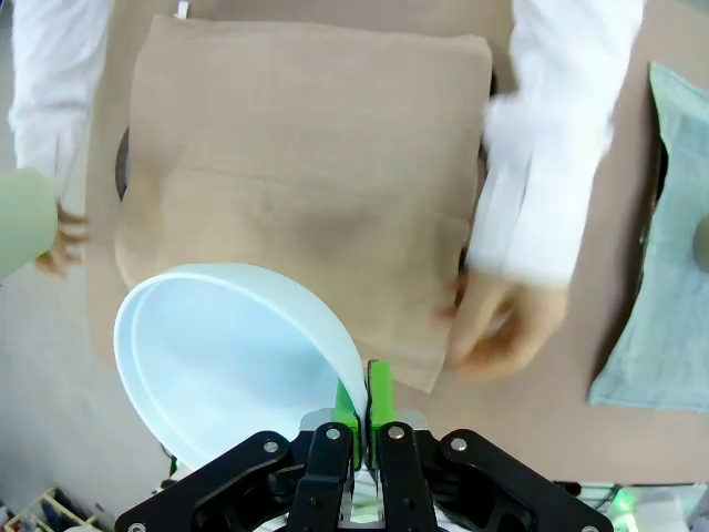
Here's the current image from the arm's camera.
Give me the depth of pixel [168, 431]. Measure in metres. around 0.179 m
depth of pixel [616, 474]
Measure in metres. around 0.366 m
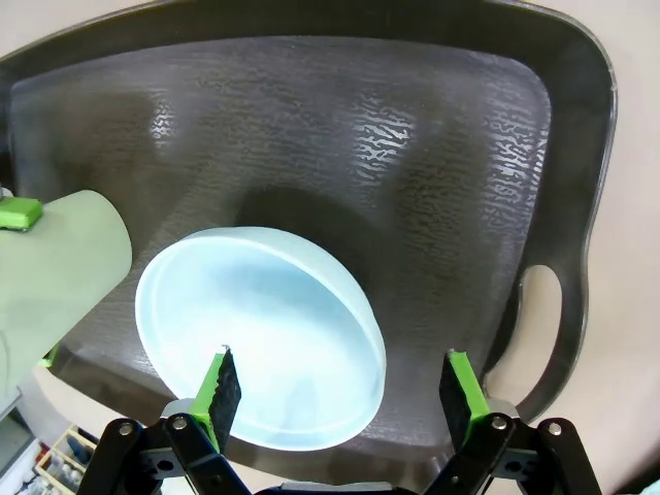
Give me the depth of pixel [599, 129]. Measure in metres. around 0.110 m
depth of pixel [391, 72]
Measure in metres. around 0.135 m
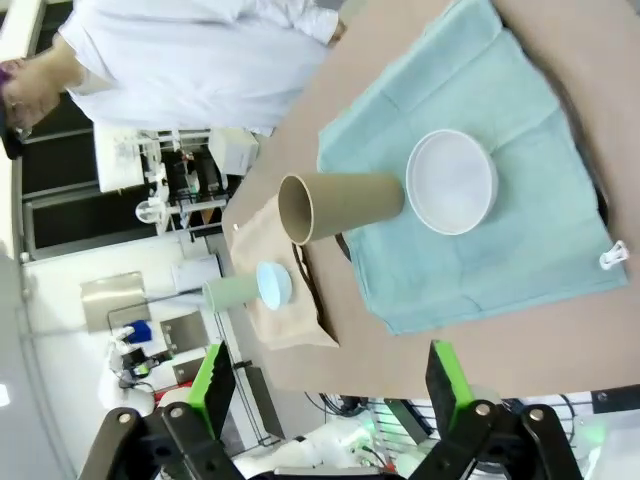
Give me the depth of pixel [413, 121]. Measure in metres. around 0.424 m
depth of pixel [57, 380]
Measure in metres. around 3.282 m
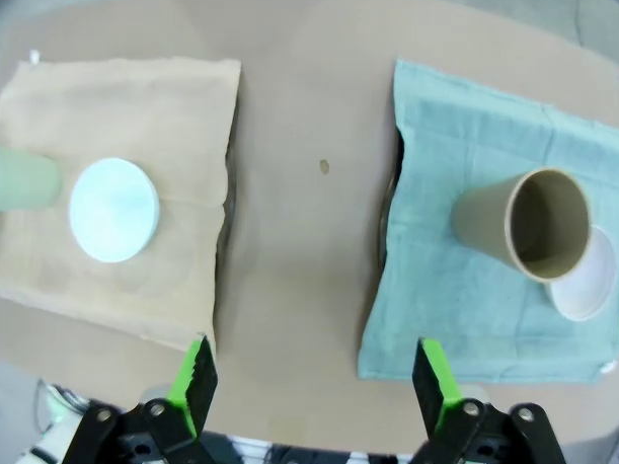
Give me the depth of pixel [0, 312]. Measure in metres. around 0.487 m
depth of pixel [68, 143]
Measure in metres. around 0.386 m
